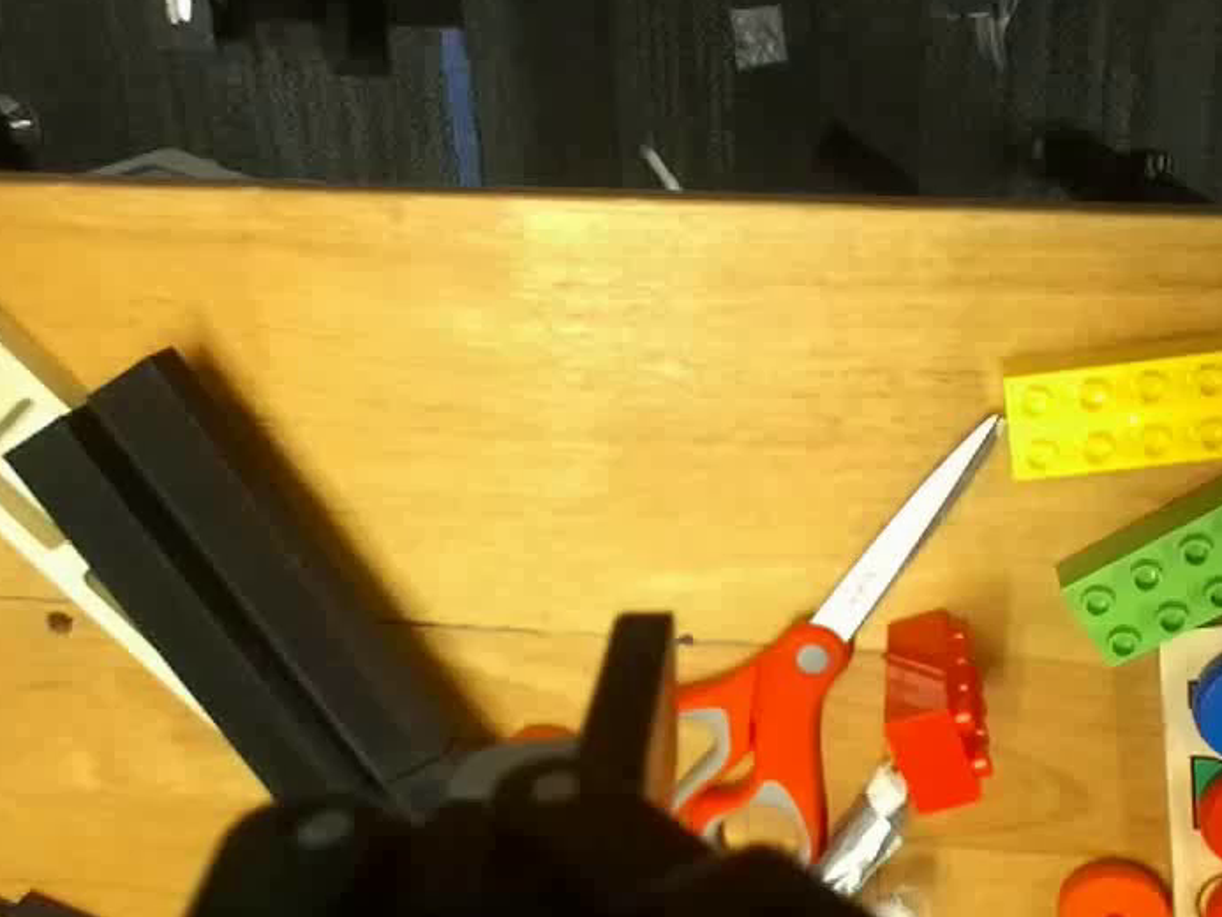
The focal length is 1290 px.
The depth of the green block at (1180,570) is 385 mm.
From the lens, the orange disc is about 440 mm away.
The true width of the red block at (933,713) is 29 mm.
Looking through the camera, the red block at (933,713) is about 366 mm away.
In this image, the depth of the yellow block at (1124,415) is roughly 369 mm.
